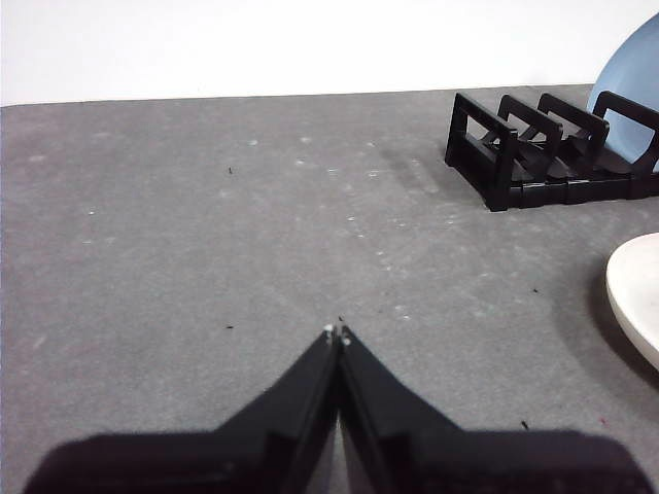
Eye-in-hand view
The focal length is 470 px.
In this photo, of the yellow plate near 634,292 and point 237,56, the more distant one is point 237,56.
